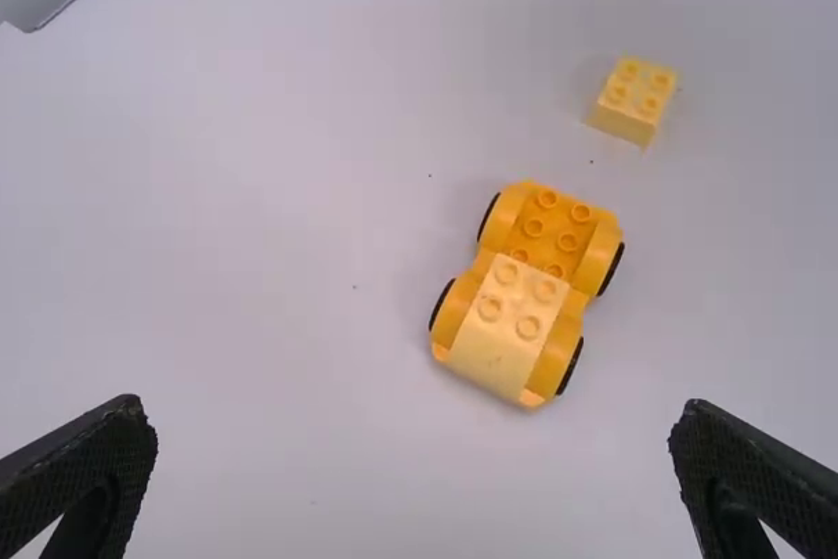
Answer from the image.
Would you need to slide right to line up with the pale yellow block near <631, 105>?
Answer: Yes.
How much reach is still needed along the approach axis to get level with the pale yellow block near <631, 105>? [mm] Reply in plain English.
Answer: The gripper's remaining advance to be level with the pale yellow block near <631, 105> is 200 mm.
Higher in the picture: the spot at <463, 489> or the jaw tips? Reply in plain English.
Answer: The jaw tips are higher in the picture.
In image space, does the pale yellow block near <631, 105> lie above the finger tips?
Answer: Yes.
